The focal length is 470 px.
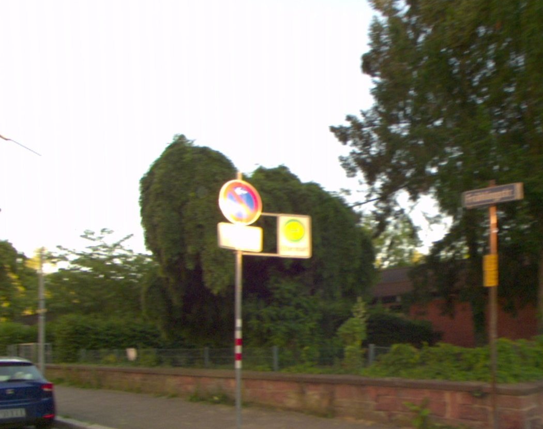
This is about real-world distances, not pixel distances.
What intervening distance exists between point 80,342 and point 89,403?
6.06 metres

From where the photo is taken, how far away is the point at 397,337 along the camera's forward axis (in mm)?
16353

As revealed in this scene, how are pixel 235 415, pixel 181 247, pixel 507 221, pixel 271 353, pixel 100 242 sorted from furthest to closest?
pixel 100 242, pixel 507 221, pixel 271 353, pixel 181 247, pixel 235 415

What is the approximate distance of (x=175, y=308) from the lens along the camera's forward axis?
38.1 feet

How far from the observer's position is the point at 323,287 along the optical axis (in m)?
12.6

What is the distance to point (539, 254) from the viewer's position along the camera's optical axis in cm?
1122

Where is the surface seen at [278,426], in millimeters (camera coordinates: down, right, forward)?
(3614, 97, 7650)

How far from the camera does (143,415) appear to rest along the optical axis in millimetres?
9617

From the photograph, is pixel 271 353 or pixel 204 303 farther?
pixel 204 303

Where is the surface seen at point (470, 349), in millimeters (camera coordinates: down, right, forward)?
(5654, 8724, 18966)

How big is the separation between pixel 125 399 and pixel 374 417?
7947mm

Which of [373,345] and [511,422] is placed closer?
[511,422]

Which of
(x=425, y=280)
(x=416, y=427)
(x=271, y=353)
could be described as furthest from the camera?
(x=425, y=280)

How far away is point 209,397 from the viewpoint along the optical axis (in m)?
10.1

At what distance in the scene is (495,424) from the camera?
533 centimetres

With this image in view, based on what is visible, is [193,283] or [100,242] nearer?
[193,283]

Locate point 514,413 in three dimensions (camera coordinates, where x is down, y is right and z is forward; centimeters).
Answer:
(245, 312, 529)

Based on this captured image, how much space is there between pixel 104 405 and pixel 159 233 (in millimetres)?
5134

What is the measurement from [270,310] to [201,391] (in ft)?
8.55

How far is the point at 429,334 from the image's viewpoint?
63.0ft

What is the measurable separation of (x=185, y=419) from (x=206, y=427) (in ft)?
3.19

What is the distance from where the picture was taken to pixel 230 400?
31.4ft

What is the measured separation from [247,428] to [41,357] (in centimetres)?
1572
